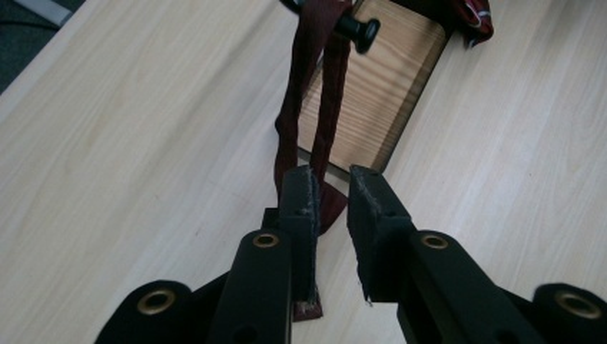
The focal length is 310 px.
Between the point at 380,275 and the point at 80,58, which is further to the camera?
the point at 80,58

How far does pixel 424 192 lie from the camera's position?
0.287 metres

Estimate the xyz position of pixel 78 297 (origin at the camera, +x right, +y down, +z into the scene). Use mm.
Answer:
(-196, 109, 267)

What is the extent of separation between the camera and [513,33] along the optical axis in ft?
1.083

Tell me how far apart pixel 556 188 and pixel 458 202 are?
94mm

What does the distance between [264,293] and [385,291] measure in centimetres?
4.1

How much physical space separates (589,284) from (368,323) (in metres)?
0.194

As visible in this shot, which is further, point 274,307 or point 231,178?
point 231,178

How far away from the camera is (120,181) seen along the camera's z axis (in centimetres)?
29.2

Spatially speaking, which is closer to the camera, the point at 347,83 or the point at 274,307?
the point at 274,307

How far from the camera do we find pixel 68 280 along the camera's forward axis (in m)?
0.271

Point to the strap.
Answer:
(329, 102)

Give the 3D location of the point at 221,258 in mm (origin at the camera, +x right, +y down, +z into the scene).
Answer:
(-73, 76, 274)

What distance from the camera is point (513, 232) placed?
27.7 cm

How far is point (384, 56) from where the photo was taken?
0.312 m

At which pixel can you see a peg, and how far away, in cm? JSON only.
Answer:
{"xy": [358, 29], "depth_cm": 11.3}

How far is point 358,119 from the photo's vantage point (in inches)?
11.63

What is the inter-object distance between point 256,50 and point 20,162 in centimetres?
25.6

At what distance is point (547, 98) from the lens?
0.310 meters
